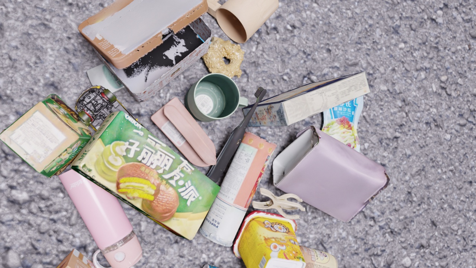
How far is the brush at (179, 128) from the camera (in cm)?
64.8
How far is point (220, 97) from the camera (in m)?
0.608
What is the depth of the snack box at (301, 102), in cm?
66.5
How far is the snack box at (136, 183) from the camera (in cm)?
59.7
